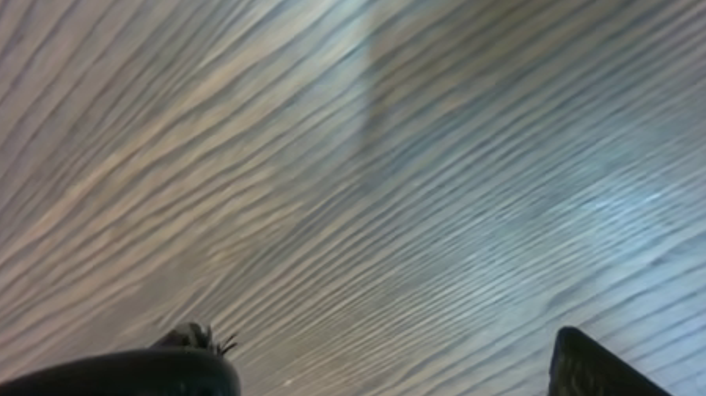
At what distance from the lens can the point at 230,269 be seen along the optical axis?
241 mm

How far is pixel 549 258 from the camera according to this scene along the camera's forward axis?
0.208 meters

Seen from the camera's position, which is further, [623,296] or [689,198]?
[623,296]

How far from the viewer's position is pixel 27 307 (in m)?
0.279

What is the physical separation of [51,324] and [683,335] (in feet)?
1.014

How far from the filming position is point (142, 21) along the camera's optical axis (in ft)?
0.619

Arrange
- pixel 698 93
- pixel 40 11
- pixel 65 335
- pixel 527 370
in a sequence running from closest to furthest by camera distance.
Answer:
pixel 698 93, pixel 40 11, pixel 527 370, pixel 65 335

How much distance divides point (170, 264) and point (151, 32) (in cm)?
10.9

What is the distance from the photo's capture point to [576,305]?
21.7 centimetres

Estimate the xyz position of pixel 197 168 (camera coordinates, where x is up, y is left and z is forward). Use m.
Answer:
(0.012, 0.064, 0.217)

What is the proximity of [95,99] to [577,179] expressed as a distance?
0.193 m

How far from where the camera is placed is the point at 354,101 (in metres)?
0.189

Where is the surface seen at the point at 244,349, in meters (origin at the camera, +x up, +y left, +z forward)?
(-0.076, 0.054, 0.267)

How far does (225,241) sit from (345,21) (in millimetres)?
113

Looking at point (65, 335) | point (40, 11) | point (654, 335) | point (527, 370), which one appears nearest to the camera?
point (40, 11)

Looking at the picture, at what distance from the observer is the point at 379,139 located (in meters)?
0.195

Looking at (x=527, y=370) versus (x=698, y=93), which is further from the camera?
(x=527, y=370)

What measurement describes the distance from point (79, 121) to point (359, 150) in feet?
0.383

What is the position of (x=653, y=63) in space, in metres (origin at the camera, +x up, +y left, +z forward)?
(0.045, -0.102, 0.163)

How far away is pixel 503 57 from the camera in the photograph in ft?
0.561

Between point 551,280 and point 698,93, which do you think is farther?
point 551,280

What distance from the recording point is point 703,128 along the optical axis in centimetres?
17.0

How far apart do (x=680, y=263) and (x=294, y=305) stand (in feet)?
0.550
